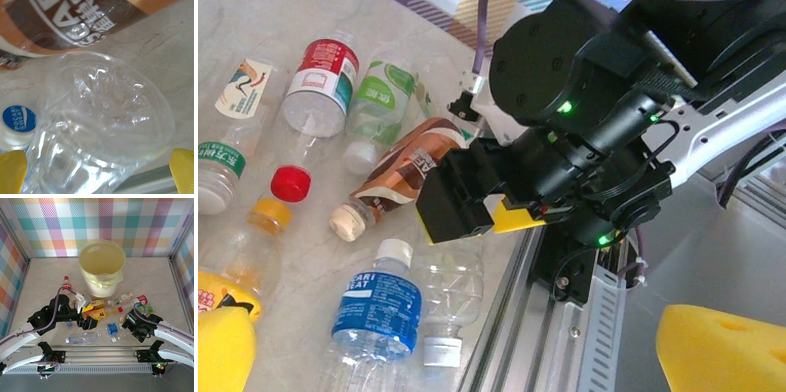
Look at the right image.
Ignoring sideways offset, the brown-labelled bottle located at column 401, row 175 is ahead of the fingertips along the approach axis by 11.1 inches.
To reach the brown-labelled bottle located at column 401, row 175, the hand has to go left.
